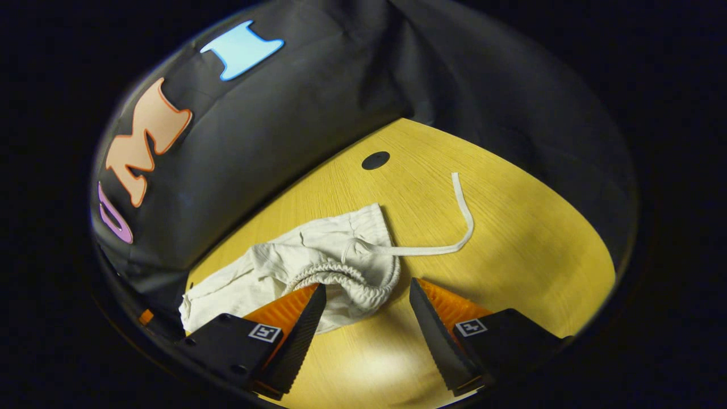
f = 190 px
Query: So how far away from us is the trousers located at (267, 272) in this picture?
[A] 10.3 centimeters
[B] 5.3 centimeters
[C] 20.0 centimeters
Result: [C]
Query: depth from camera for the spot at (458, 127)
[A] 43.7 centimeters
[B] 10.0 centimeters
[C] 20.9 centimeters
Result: [A]
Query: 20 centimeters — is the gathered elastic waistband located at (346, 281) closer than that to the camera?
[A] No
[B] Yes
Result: [B]
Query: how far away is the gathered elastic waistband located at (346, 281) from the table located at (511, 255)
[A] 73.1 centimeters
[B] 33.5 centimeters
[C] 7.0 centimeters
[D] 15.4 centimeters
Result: [D]
